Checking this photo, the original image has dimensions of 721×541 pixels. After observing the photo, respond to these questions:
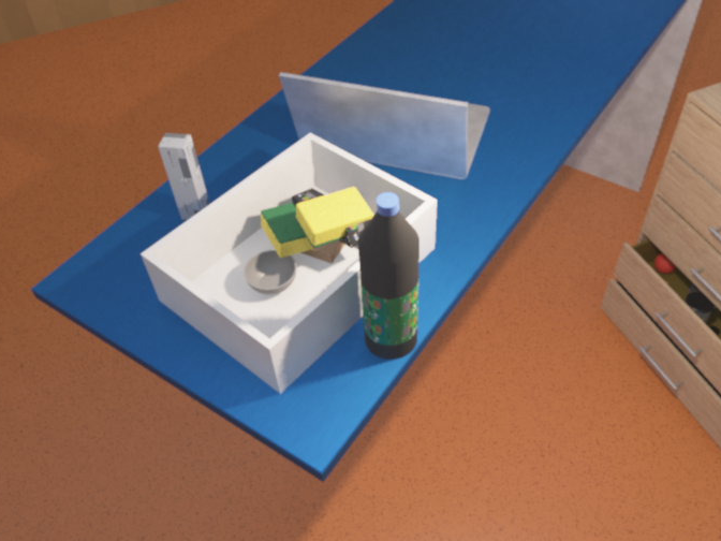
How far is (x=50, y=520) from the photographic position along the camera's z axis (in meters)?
1.905

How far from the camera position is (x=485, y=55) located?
1.743m

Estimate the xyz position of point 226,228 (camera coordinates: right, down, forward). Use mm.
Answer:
(-239, -76, 1303)

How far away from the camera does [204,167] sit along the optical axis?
1509 mm

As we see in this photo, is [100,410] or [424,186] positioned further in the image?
[100,410]

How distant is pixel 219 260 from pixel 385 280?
425 millimetres

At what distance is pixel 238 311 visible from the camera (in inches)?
49.15

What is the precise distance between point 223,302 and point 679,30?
5.517 ft

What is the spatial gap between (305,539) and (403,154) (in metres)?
1.021

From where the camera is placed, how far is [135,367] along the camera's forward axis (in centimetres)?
221.1

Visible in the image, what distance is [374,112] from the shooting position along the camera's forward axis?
1345mm

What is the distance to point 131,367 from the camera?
2211 mm

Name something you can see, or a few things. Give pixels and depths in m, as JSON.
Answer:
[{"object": "bottle", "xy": [390, 280], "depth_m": 1.024}, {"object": "sponge", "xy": [284, 230], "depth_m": 1.268}, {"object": "laptop", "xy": [387, 125], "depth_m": 1.367}, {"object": "bowl", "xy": [270, 273], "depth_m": 1.298}]

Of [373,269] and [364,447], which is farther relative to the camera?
[364,447]

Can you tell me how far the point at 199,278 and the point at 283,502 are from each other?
0.849 m

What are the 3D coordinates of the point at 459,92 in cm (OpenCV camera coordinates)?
(22.6, -40.5, 164.6)

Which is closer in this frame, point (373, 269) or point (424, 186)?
point (373, 269)

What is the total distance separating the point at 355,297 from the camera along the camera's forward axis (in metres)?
1.181
